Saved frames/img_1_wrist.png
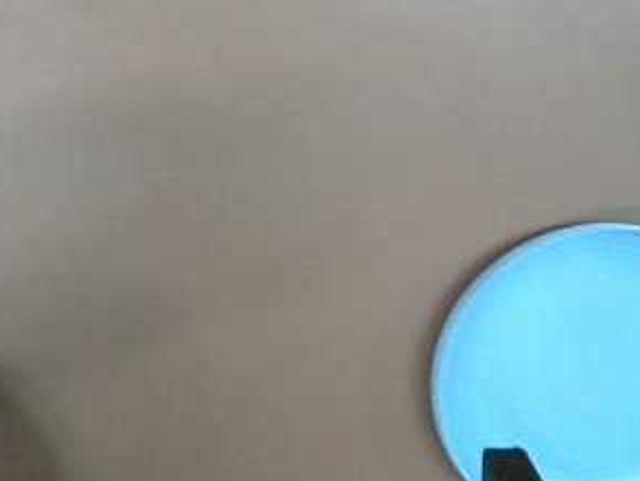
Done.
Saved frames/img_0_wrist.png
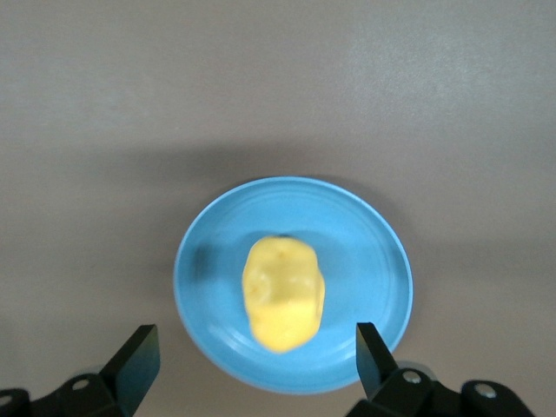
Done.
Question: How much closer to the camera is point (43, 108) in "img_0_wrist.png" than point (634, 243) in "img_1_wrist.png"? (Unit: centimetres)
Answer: 21.5 cm.

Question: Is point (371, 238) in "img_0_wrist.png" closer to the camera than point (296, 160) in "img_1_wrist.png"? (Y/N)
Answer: Y.

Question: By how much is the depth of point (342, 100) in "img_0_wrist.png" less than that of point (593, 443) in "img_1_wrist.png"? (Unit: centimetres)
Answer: 28.8 cm.

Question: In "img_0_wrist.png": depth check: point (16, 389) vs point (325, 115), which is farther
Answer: Point (325, 115).

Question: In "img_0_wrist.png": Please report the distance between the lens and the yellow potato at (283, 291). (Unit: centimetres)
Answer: Approx. 23.7 cm.

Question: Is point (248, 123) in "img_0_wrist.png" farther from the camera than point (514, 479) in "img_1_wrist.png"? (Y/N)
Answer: Y.

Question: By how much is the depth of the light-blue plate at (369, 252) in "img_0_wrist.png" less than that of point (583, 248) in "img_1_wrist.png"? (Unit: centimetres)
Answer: 23.8 cm.

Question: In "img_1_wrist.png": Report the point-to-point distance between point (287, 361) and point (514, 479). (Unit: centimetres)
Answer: Approx. 40.7 cm.

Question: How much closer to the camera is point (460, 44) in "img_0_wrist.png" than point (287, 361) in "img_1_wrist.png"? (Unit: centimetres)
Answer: 30.6 cm.

